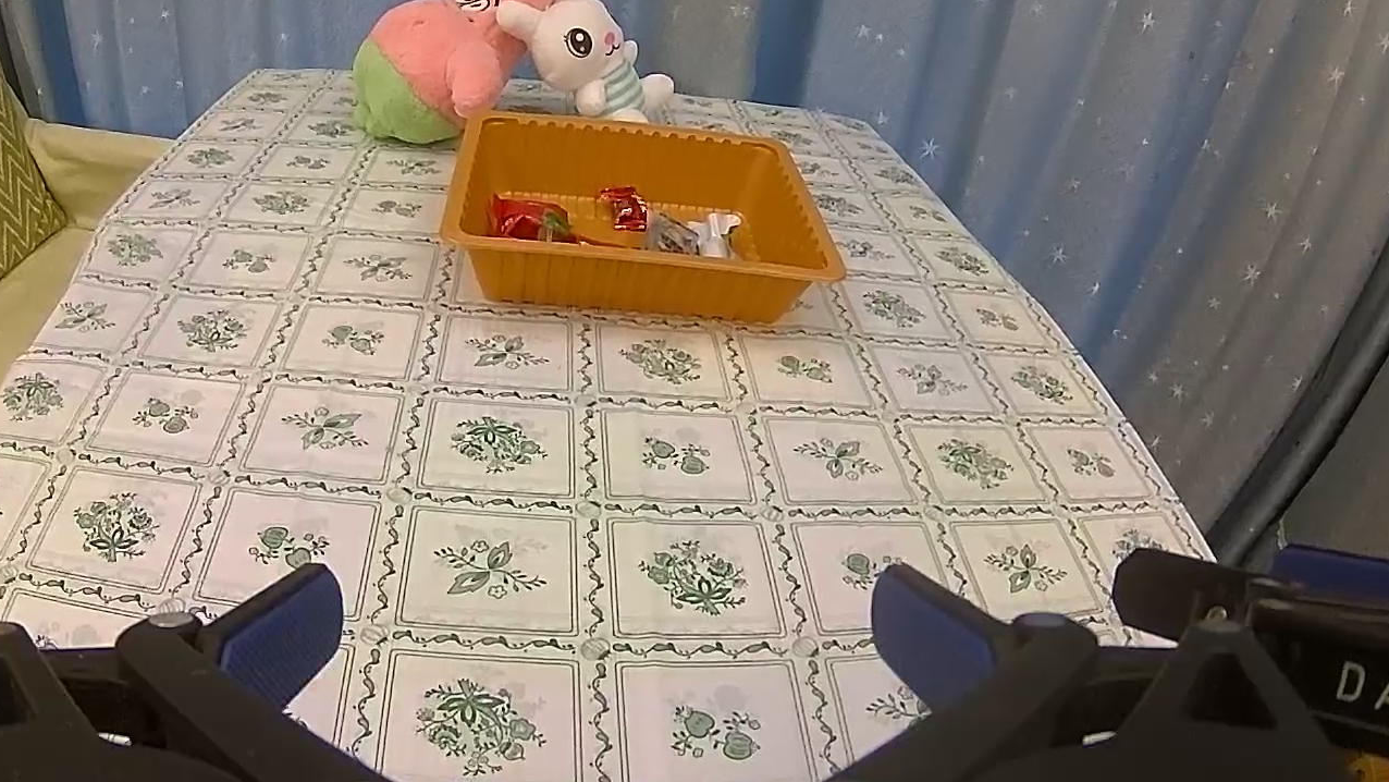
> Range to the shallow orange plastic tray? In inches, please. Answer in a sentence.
The camera sees the shallow orange plastic tray at a depth of 27.0 inches.
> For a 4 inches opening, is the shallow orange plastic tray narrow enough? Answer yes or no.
no
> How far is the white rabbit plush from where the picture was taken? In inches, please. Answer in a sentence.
From where the picture was taken, the white rabbit plush is about 28.8 inches away.
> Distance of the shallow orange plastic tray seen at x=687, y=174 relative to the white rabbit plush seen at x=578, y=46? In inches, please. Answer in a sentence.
The segment joining the white rabbit plush seen at x=578, y=46 and the shallow orange plastic tray seen at x=687, y=174 has a length of 7.0 inches.
